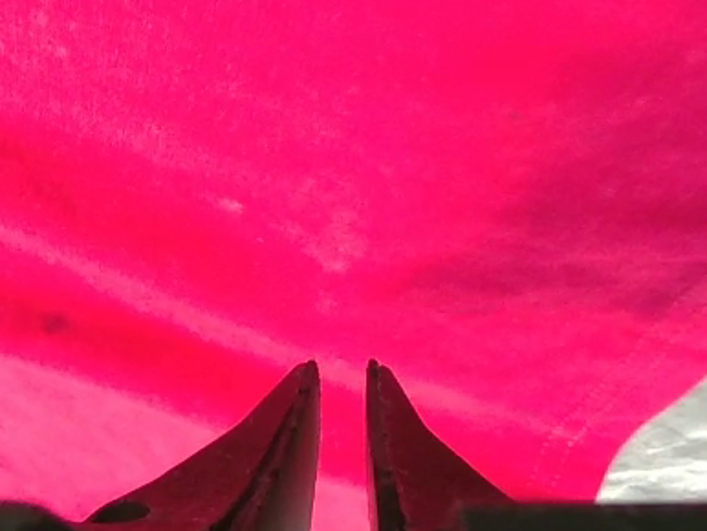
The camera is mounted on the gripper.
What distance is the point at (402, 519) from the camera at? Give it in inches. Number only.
2.8
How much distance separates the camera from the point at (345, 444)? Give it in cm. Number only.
20.5
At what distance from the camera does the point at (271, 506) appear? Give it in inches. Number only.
3.3
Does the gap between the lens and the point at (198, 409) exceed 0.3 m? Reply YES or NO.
NO.
